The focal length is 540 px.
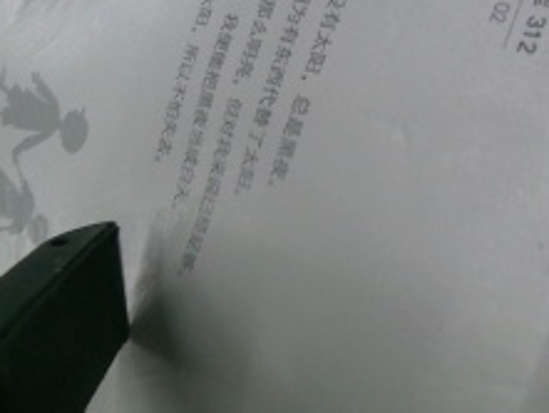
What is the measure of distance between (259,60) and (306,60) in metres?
0.010

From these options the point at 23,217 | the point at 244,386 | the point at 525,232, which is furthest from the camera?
the point at 23,217

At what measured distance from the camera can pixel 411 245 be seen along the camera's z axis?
0.266ft

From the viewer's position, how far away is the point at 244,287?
0.315ft

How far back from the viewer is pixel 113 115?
0.123m

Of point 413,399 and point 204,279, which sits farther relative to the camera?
point 204,279

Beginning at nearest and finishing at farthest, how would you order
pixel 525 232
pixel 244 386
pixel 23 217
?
pixel 525 232, pixel 244 386, pixel 23 217

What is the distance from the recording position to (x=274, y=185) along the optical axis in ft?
0.313

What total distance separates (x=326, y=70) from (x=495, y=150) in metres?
0.032

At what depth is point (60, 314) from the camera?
74mm

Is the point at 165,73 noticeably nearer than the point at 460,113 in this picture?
No

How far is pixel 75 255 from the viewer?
0.080 meters

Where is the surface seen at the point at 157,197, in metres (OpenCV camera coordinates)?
(-0.024, -0.002, 0.111)

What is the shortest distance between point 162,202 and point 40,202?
0.037 m

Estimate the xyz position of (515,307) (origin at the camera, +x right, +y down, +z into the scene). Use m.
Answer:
(0.033, 0.014, 0.072)

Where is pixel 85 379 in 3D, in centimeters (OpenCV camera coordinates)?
(-2.8, 2.6, 8.1)

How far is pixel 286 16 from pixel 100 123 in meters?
0.052

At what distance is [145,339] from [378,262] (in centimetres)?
4.4

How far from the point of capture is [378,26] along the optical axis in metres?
0.089

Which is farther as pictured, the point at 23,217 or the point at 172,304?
the point at 23,217

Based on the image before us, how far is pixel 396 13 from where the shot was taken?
8.8 cm

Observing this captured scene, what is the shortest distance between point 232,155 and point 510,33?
51 mm

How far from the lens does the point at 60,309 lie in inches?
2.91
